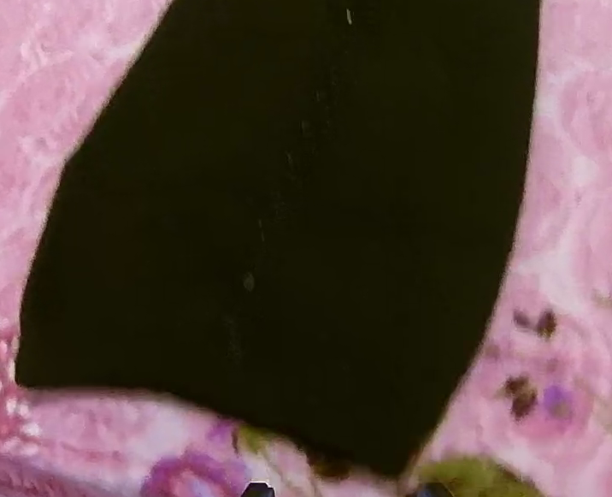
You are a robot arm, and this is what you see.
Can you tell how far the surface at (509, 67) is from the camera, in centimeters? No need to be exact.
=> The estimated depth of the surface at (509, 67) from the camera is 52 cm.
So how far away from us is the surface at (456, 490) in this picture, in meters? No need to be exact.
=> Looking through the camera, the surface at (456, 490) is about 0.35 m away.
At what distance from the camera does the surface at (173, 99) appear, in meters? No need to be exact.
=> The z-distance from the camera to the surface at (173, 99) is 0.60 m.
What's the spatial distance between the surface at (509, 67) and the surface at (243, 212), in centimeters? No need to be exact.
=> As the crow flies, the surface at (509, 67) to the surface at (243, 212) is 26 cm.
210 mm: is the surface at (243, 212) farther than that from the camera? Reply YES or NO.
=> YES
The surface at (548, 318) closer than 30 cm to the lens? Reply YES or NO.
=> NO
